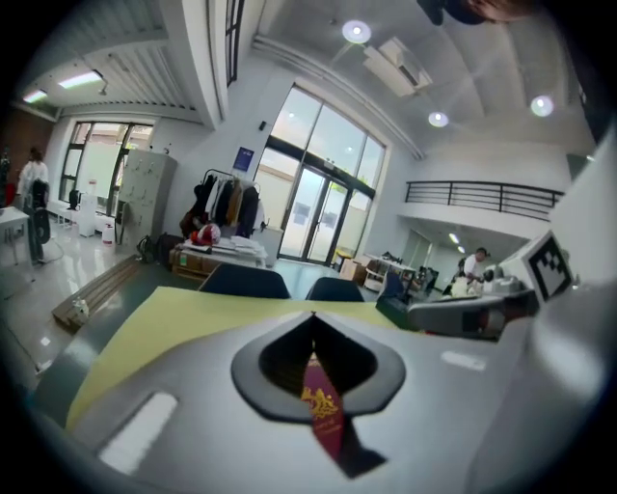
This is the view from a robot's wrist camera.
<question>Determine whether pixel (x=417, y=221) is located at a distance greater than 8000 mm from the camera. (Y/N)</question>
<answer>N</answer>
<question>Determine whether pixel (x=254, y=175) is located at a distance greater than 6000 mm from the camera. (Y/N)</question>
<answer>N</answer>
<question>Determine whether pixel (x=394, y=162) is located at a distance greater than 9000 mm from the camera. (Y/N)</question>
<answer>N</answer>
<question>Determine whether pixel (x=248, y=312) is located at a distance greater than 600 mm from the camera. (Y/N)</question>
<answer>N</answer>
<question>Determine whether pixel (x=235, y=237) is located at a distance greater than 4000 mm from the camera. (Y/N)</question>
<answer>N</answer>
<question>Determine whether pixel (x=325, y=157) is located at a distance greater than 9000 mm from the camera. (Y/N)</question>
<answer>N</answer>
